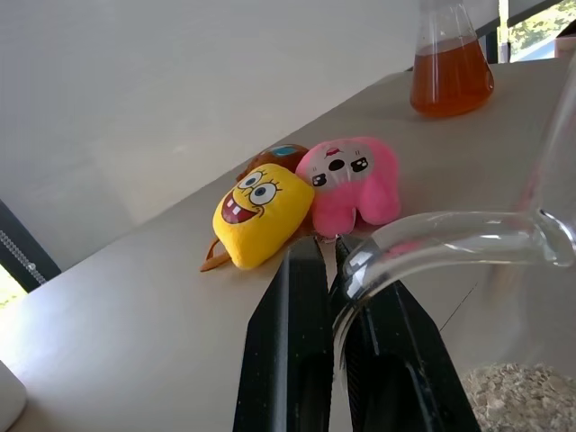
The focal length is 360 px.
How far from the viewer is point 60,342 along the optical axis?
1.010 ft

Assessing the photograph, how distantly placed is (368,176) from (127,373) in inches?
9.14

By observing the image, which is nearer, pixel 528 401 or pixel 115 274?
pixel 528 401

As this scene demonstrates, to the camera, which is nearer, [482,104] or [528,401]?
[528,401]

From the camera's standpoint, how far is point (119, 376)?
0.250 m

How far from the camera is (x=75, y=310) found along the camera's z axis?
34.4 centimetres

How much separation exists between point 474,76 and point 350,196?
254 millimetres

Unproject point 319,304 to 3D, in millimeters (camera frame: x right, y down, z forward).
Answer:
(5, 16, 64)

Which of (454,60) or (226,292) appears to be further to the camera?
(454,60)

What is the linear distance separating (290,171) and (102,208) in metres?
0.397

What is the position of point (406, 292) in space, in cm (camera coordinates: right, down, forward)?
(2.3, 1.5, 7.1)

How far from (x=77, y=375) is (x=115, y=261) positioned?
0.525ft

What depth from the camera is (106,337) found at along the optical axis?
0.293 metres

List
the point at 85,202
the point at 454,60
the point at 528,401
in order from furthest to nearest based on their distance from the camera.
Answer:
the point at 85,202, the point at 454,60, the point at 528,401

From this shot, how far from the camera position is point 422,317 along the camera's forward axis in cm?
6.7

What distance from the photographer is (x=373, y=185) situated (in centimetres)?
28.7

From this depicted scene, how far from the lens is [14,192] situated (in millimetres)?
503

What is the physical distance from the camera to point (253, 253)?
0.944 ft

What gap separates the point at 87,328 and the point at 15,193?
31.5cm

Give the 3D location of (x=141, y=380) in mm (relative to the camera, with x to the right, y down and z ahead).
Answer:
(-100, 111, 240)

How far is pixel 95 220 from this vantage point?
56.7 cm

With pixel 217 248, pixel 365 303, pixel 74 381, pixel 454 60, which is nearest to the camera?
pixel 365 303

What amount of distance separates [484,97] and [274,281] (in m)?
0.447
